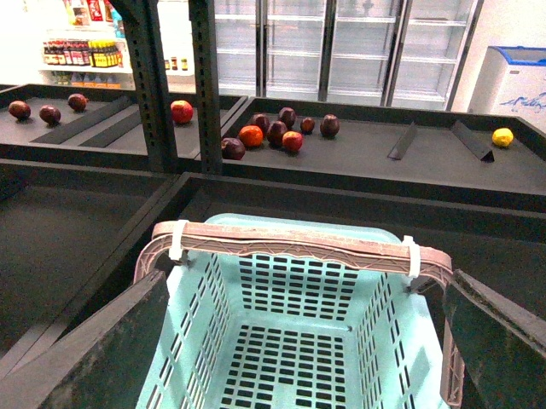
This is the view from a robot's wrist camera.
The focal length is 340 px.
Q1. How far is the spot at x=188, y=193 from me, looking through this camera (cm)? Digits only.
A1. 86.5

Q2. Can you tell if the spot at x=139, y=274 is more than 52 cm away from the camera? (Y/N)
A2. N.

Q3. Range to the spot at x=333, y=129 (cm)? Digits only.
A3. 136.5

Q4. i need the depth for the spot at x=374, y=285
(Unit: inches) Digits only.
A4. 20.1

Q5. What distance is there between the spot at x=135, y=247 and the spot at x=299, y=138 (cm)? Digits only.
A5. 75.7

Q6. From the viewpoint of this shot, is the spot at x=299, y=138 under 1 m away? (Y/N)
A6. N.

